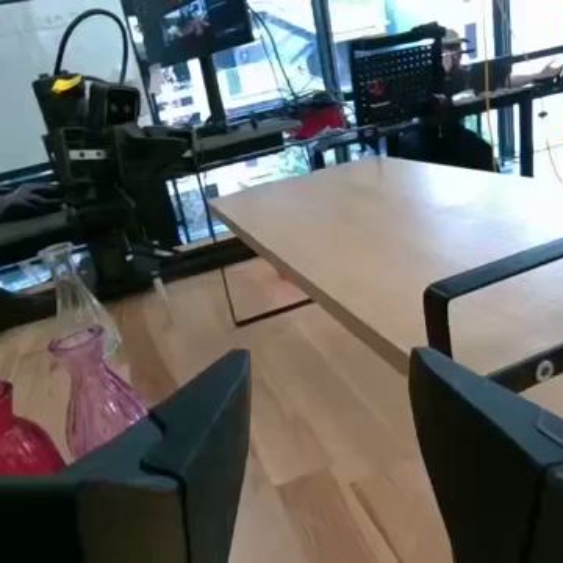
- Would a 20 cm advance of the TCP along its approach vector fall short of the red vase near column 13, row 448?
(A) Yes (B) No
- (B) No
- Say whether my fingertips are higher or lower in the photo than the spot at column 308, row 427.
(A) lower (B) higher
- (B) higher
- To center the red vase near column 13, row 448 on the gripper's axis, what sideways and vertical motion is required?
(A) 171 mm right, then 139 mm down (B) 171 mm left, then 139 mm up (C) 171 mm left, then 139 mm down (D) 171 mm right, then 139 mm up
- (C) 171 mm left, then 139 mm down
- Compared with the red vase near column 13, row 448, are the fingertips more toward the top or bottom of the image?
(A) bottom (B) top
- (B) top
